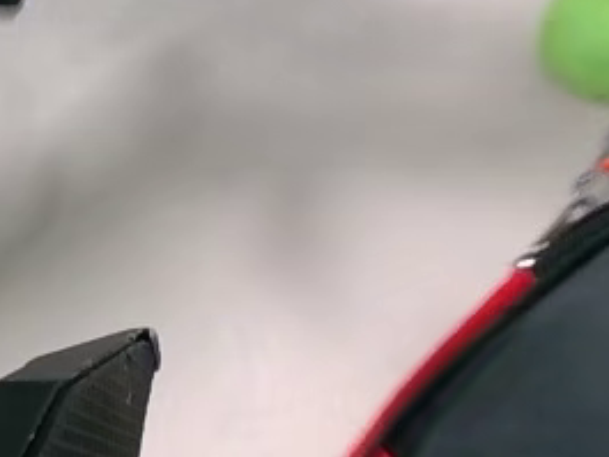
1. Which of point <136, 70> and point <407, 97> is at the front, depth-wise?
Point <407, 97>
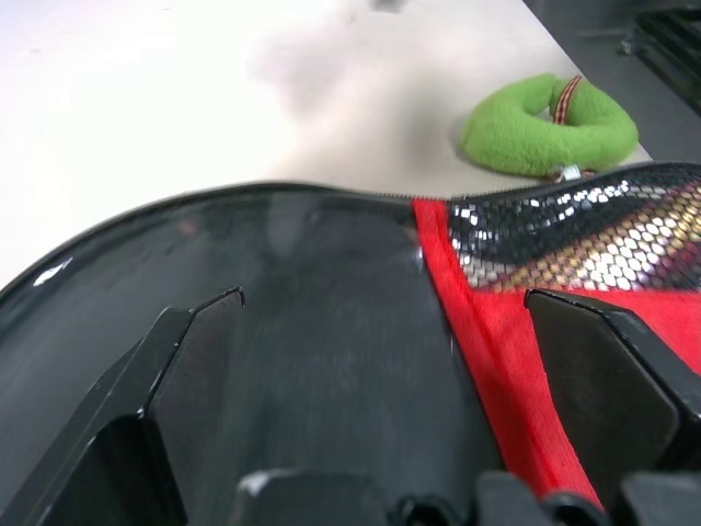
2. Which of point <684, 251> and point <593, 347> is at the front, depth-wise?
Point <593, 347>
